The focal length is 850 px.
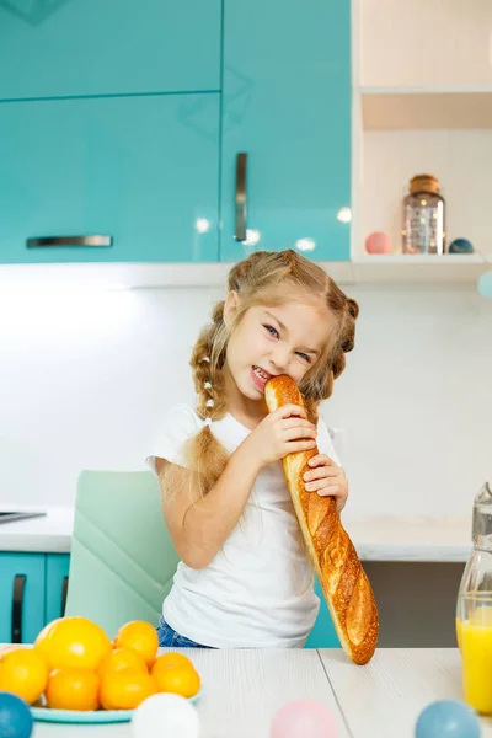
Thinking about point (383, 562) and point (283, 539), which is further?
point (383, 562)

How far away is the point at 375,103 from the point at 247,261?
88cm

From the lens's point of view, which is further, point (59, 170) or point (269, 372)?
point (59, 170)

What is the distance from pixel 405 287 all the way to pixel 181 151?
0.71 m

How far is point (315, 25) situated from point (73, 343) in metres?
1.07

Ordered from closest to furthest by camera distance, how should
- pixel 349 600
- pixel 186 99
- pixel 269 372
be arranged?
1. pixel 349 600
2. pixel 269 372
3. pixel 186 99

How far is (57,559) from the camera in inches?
73.0

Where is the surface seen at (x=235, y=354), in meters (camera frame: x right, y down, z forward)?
(-0.02, -0.02, 1.38)

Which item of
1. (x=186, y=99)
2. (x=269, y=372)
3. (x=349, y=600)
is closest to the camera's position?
(x=349, y=600)

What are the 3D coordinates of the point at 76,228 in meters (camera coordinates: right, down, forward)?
(-0.42, -0.35, 2.14)

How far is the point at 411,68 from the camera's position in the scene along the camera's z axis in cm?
236

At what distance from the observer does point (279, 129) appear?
2104mm

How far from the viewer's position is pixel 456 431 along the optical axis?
7.56 feet

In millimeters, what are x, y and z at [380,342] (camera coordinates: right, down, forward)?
(368, -72, 2338)

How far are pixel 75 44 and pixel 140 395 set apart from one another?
937mm

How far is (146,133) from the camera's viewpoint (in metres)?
2.13

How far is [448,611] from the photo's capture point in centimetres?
224

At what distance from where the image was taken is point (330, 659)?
3.27ft

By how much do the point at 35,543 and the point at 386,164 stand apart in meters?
1.36

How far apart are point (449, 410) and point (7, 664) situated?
1767 millimetres

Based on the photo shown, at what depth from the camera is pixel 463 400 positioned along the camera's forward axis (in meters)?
2.31

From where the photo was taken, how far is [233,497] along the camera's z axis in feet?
3.95

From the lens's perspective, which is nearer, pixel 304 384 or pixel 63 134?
pixel 304 384
